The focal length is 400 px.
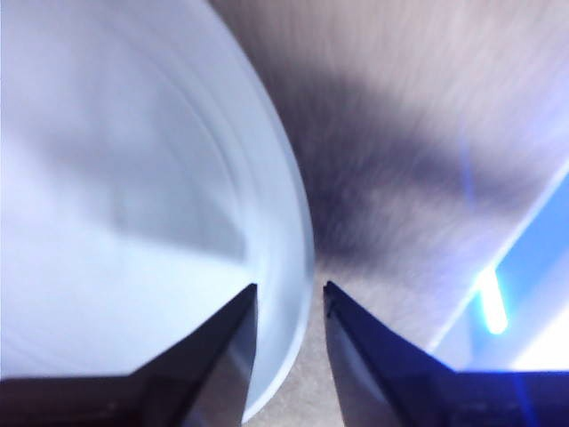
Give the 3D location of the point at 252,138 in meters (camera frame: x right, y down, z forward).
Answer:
(-0.012, -0.024, 0.127)

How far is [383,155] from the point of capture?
127mm

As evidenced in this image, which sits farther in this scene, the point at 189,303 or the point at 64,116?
the point at 189,303

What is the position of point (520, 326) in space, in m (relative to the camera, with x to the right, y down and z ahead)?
(0.079, 0.038, 0.140)

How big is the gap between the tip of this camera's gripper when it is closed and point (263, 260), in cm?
2.6

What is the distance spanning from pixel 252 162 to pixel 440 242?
68 mm

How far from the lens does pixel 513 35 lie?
10.7cm

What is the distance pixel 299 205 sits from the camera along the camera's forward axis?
132mm

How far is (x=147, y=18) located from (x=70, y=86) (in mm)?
36

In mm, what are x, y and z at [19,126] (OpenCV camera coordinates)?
(-94, -30, 140)

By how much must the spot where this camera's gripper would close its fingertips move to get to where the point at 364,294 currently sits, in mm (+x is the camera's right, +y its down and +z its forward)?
(26, 0, 26)

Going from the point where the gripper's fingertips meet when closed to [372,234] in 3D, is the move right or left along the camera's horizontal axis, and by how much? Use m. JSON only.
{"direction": "right", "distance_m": 0.027}

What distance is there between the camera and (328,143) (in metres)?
0.129

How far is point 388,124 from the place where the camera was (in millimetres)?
124

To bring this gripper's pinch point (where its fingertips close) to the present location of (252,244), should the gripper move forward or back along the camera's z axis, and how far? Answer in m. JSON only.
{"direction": "forward", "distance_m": 0.019}

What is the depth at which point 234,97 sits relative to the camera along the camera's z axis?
0.405ft

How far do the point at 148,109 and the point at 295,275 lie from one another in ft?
0.238

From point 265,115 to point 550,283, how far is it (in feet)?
0.350

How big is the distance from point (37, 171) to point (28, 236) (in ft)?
0.097

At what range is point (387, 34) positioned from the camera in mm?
114

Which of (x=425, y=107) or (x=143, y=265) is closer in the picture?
(x=425, y=107)

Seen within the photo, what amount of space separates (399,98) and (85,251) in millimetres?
128

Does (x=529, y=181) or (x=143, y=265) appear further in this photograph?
(x=143, y=265)

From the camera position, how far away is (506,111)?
115 millimetres

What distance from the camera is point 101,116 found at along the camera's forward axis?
0.438 feet
